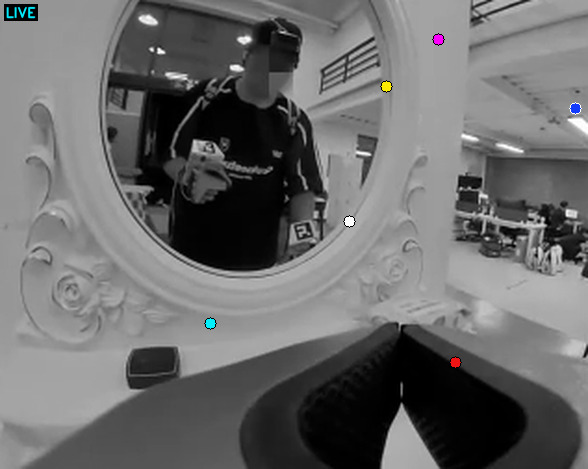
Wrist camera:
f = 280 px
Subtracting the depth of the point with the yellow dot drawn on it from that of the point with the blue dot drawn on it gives 193 centimetres.
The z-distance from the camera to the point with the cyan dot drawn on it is 44 centimetres.
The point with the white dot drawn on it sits 49 centimetres from the camera.
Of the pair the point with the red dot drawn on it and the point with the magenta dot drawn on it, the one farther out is the point with the magenta dot drawn on it.
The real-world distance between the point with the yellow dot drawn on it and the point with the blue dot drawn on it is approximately 451 centimetres.
